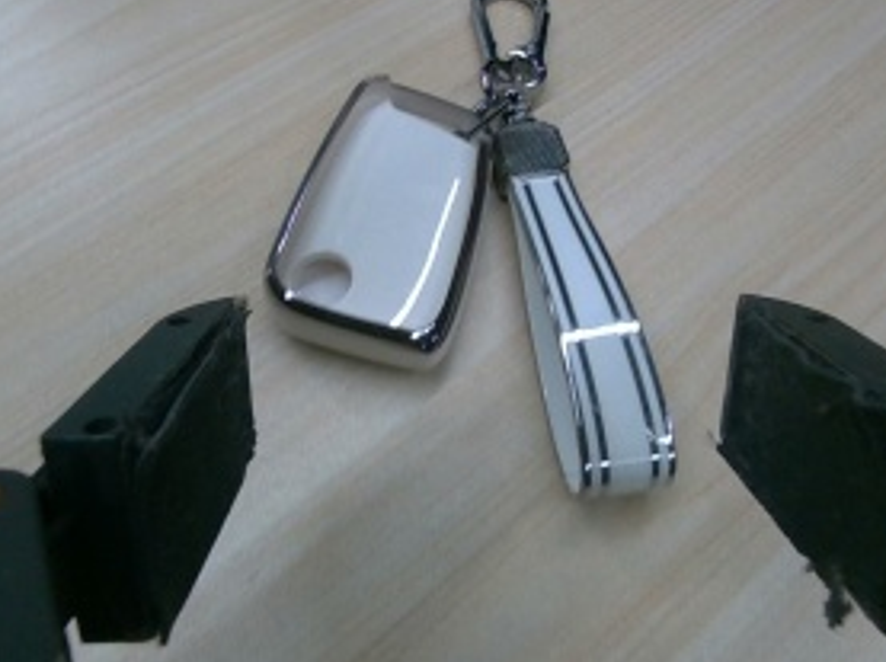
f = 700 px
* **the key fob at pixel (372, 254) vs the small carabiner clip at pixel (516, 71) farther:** the small carabiner clip
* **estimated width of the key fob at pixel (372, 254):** 4 centimeters
